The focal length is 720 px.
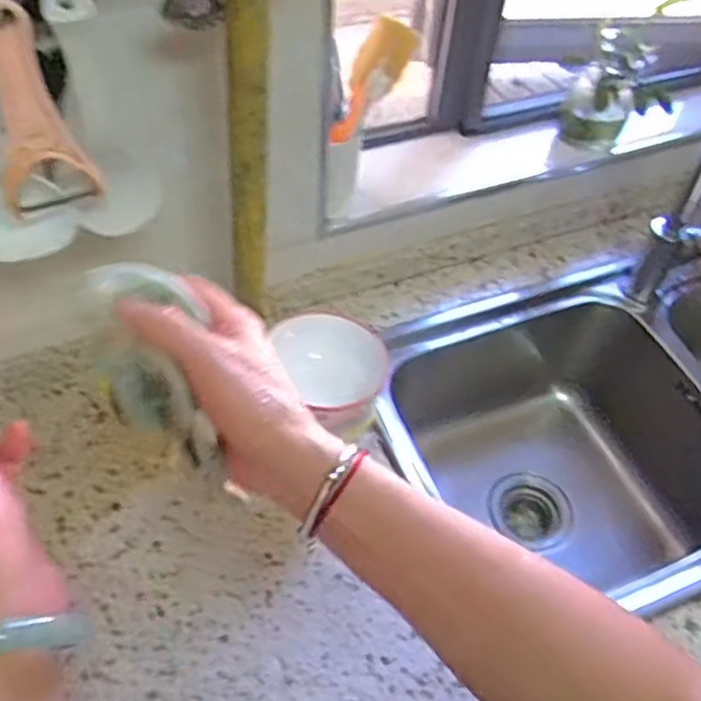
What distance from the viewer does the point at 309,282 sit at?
863mm

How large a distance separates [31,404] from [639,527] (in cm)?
76.3

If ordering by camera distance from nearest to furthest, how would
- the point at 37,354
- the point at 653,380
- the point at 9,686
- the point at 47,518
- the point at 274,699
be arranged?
the point at 9,686
the point at 274,699
the point at 47,518
the point at 37,354
the point at 653,380

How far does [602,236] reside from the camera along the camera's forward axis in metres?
0.985

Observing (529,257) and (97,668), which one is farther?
(529,257)

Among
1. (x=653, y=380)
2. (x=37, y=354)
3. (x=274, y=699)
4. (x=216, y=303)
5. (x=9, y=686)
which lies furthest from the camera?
(x=653, y=380)

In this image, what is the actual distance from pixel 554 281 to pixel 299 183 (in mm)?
401

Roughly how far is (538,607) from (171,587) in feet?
1.399

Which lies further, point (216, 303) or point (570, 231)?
point (570, 231)

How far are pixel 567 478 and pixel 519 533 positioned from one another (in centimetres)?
10.9

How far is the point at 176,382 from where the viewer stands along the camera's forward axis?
1.188 ft

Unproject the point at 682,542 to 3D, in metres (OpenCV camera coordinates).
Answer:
(0.421, 0.244, 0.924)

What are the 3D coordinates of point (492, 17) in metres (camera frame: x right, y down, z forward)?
(0.162, -0.381, 0.821)

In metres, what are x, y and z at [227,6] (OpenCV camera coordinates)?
(-0.085, -0.236, 0.492)

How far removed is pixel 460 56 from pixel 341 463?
653 millimetres

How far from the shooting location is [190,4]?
504mm

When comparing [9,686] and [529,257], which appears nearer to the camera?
[9,686]

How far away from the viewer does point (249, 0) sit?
475 mm

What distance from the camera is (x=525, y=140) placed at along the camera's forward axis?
3.113 ft

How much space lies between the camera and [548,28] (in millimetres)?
886

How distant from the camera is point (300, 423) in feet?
1.176

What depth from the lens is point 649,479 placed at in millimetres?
990

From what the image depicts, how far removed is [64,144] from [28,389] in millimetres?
402
